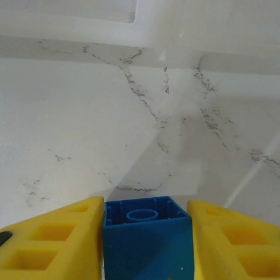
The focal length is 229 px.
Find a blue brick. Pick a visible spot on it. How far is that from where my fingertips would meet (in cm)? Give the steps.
Where the fingertips would meet: pixel (147, 210), depth ≈ 9.5 cm
Blue brick: pixel (146, 239), depth ≈ 7.9 cm
Ahead = object depth − fingertip depth = 7.9 − 9.5 = -1.6 cm
Right of the fingertips ≈ -0.1 cm
Down from the fingertips ≈ 0.5 cm
Total distance = √(ahead² + right² + down²) = √((-1.6)² + (-0.1)² + 0.5²) = 1.7 cm
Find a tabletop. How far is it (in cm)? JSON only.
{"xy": [76, 116], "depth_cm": 10.4}
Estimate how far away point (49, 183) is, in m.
0.102
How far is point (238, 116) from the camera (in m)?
0.119
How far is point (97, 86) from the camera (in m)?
0.106
